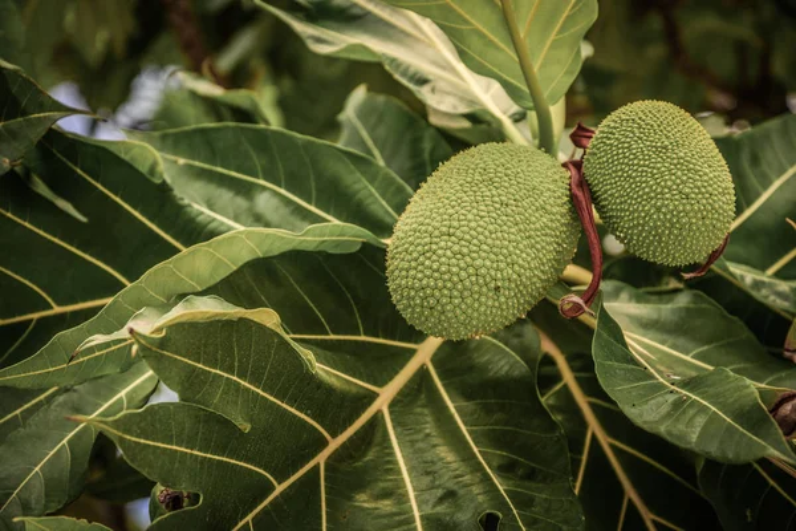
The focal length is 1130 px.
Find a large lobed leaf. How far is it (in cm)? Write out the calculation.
Location: (342, 410)
Endpoints: (92, 422), (565, 454)
Size in the image = √((565 - 92)² + (454 - 422)²) = 474 px
Actual size ≈ 29.0 cm
Depth = focal length · actual size / size in the image = 1130 · 29.0 / 474 = 69.1 cm
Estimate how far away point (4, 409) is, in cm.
71.1
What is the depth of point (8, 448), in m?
0.697
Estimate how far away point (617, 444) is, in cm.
78.2
